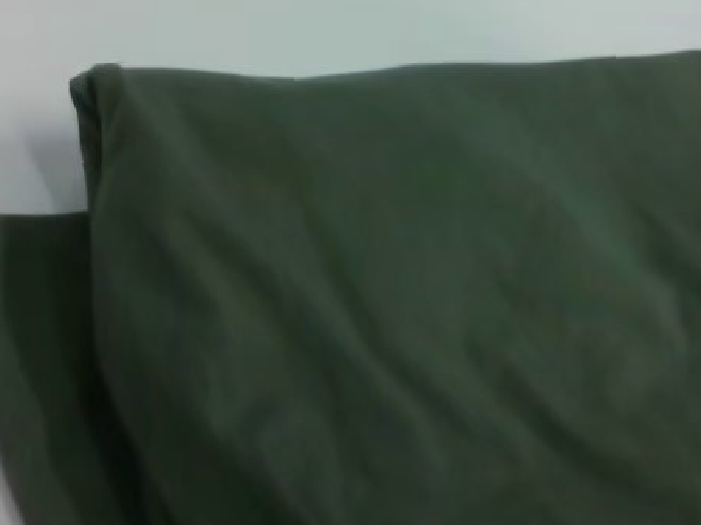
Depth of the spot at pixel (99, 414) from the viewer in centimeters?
I'd estimate 23.1 centimeters.

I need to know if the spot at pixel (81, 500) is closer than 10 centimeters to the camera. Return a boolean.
False

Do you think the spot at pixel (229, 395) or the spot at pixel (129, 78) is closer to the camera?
Should be the spot at pixel (229, 395).

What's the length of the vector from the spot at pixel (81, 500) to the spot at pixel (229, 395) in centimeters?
I get 4.2 centimeters.

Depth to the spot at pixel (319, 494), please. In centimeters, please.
Roughly 21.6 centimeters.

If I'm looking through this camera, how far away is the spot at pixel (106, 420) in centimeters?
23.1 centimeters or so.

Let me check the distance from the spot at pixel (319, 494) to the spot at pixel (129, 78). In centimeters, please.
Somewhere around 12.4 centimeters.

